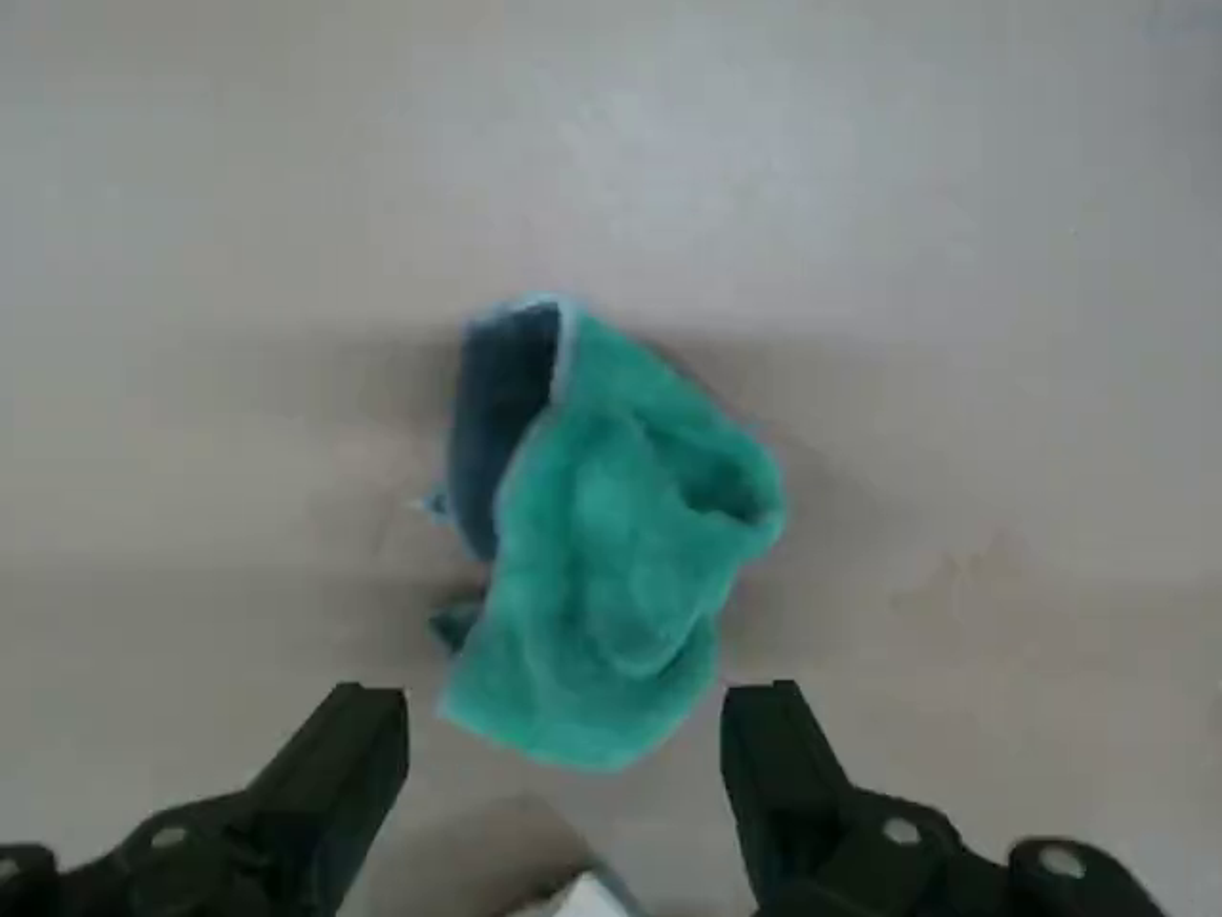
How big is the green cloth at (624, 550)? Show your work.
Real span ≈ 12.1 cm
Edges: (546, 759), (688, 380)
Span in pixels = sqrt((688 - 546)^2 + (759 - 380)^2) = 405 px
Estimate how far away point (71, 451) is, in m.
0.238
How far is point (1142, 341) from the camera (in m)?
0.219
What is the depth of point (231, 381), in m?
0.230
